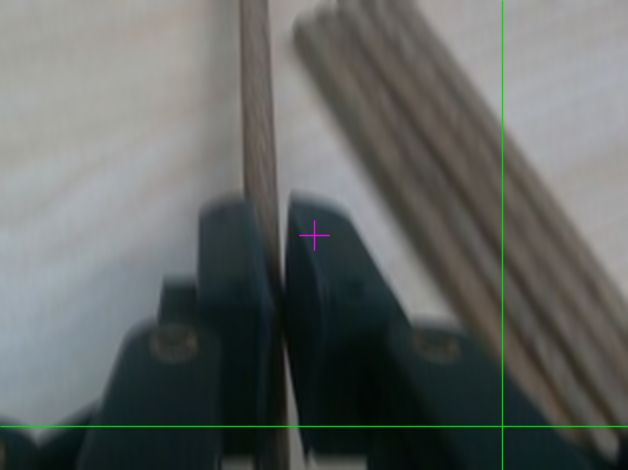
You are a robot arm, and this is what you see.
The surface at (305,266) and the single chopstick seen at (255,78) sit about 60 millimeters from each other.
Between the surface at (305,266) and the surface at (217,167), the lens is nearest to the surface at (305,266).
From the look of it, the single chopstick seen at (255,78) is 134 millimeters from the camera.
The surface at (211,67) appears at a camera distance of 156 millimeters.
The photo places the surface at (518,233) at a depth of 143 millimeters.
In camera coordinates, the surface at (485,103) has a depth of 158 millimeters.
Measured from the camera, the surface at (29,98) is 143 millimeters away.
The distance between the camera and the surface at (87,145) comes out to 140 millimeters.
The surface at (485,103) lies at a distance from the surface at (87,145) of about 100 millimeters.
